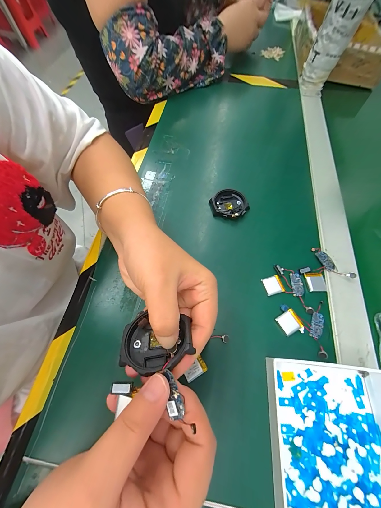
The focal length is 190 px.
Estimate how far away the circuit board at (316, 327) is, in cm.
21.3
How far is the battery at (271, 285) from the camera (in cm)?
23.3
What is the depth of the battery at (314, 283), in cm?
23.4
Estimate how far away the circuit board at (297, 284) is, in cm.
23.4
